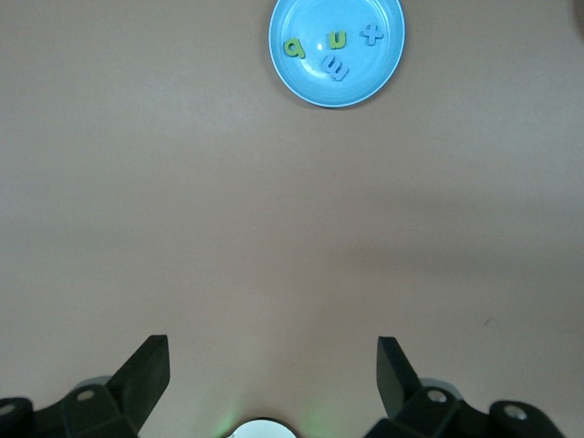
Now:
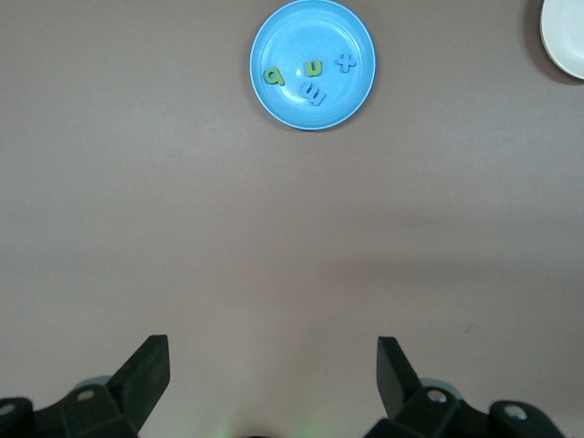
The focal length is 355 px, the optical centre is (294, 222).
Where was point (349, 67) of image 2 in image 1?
[376, 39]
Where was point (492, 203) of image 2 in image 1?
[522, 192]
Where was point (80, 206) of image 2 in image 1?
[92, 181]
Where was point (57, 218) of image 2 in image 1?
[69, 193]
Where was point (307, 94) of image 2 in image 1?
[328, 68]
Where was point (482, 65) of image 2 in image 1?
[523, 39]
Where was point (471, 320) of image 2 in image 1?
[491, 313]
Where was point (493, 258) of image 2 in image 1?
[519, 250]
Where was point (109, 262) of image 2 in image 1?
[121, 239]
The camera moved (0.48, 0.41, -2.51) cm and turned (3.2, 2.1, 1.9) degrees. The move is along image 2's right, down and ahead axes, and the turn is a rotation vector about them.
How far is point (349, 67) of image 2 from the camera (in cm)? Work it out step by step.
Same point in image 1: (376, 39)
Lens distortion: small
With the camera's turn undone = (376, 39) rotated by (-3.2, -2.1, -1.9) degrees = (355, 62)
Parallax in x = 355 - 349 = 6 px, too small to triangulate
Estimated depth ≈ 57.5 cm
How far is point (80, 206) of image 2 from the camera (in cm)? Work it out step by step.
Same point in image 1: (92, 181)
Lens distortion: small
With the camera's turn undone = (92, 181) rotated by (-3.2, -2.1, -1.9) degrees = (74, 207)
Parallax in x = 74 - 80 = -6 px, too small to triangulate
Estimated depth ≈ 63.0 cm
